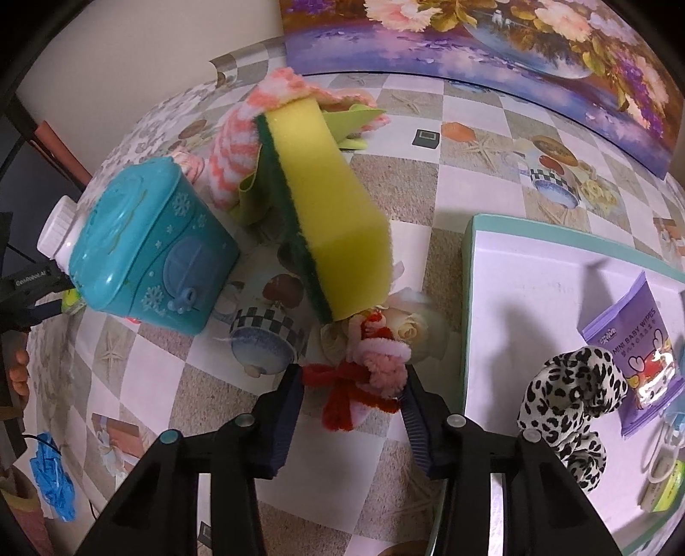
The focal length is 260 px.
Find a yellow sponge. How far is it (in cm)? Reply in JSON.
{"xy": [338, 234], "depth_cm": 7.2}
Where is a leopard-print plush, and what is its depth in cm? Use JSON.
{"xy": [557, 392], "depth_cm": 8.3}
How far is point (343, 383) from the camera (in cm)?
11.0
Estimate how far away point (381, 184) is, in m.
0.167
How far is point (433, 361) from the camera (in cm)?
12.6
